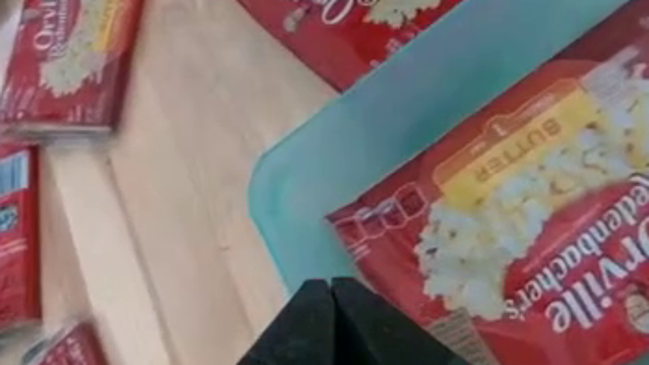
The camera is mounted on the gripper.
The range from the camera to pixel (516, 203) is 0.23m.
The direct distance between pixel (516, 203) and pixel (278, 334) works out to 0.17m.
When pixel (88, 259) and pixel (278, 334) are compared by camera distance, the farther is pixel (88, 259).
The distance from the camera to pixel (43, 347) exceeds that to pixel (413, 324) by 0.25m.
